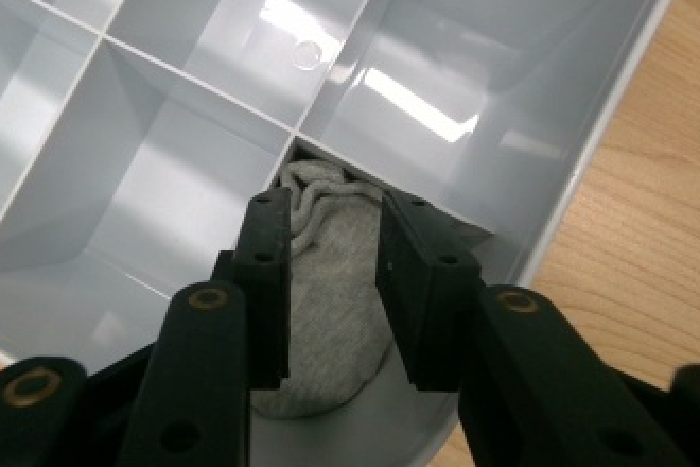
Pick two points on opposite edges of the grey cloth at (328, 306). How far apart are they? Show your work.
Real size ≈ 7.7 cm
Edge pixels: (315, 412), (346, 178)
Apparent size = √((346 - 315)² + (412 - 178)²) = 236 px
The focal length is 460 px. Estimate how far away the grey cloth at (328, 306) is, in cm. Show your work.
Depth = focal length · real size / apparent size = 460 · 7.7 / 236 = 15.0 cm
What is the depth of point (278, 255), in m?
0.076
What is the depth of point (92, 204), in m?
0.169
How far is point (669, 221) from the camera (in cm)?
17.2
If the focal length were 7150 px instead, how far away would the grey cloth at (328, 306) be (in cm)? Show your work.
Depth = focal length · real size / apparent size = 7150 · 7.7 / 236 = 233.3 cm
